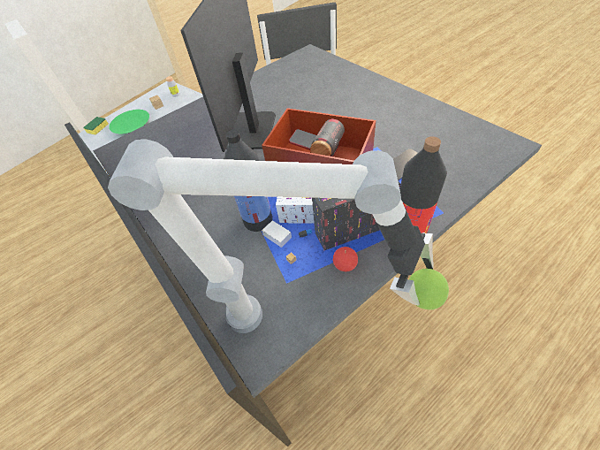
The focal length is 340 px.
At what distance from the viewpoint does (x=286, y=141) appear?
1.184m

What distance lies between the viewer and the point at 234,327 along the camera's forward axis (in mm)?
768

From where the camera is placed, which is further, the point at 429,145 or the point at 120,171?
the point at 429,145

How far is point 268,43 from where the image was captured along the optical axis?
186.9cm

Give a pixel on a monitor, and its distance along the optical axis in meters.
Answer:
[224,62], 0.974 meters

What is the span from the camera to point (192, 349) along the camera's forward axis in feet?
5.124

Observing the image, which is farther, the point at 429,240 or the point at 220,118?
the point at 220,118

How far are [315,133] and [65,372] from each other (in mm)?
1570

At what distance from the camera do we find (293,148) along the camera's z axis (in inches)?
46.52

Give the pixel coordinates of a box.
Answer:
(277, 233)

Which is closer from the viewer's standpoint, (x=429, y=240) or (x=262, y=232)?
(x=429, y=240)

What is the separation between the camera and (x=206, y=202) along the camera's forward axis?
106.4 centimetres

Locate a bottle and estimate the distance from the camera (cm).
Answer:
[423, 184], 71.2 cm

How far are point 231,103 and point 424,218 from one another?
67.0 cm

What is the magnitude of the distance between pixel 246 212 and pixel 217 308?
0.845 ft

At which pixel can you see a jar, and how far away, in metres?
(328, 138), 0.994 metres

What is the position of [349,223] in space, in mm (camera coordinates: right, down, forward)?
(125, -5, 858)

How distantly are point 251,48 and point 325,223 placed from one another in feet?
2.669

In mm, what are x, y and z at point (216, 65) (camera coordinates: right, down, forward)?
(-231, -439, 916)

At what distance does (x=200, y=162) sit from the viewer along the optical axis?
0.444 meters

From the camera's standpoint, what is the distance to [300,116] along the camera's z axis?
1.129m
